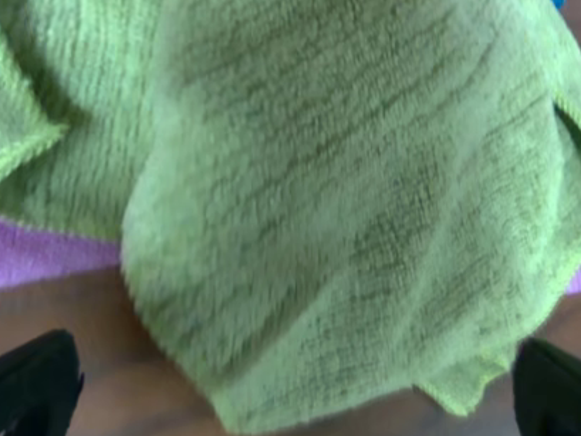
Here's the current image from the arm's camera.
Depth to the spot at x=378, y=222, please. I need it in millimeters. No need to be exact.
about 114 millimeters
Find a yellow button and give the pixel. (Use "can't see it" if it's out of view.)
can't see it
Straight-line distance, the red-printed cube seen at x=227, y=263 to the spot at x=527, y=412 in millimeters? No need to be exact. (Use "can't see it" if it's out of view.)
can't see it
